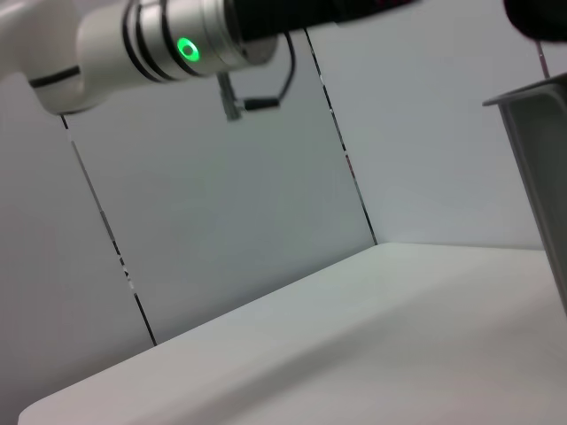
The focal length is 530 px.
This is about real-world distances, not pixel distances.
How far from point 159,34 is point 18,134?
42.3cm

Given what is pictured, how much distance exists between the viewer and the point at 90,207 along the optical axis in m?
0.753

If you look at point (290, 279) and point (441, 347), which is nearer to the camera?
point (441, 347)

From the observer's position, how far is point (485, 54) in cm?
61.0

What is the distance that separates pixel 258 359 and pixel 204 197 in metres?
0.300

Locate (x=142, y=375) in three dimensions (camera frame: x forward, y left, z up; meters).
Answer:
(0.667, 0.182, -0.200)

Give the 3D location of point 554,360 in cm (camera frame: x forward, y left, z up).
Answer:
(41.0, -20.0, -11.2)

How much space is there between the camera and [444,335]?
51.0 cm

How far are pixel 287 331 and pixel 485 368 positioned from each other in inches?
10.72

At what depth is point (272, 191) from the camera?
0.852 m

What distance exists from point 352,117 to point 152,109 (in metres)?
0.307

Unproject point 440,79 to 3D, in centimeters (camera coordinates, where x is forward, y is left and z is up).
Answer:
(67.8, -19.0, 16.9)

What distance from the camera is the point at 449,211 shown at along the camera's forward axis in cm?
74.3

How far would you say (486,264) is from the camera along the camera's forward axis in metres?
0.658

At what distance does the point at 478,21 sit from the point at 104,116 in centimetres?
50.1

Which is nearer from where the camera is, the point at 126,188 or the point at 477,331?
the point at 477,331

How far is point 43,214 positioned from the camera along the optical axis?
0.732m

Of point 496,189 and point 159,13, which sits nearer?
point 159,13

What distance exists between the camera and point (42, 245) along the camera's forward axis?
732 mm

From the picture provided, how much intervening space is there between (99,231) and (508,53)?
0.567m

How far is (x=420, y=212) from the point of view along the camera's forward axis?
0.797 m
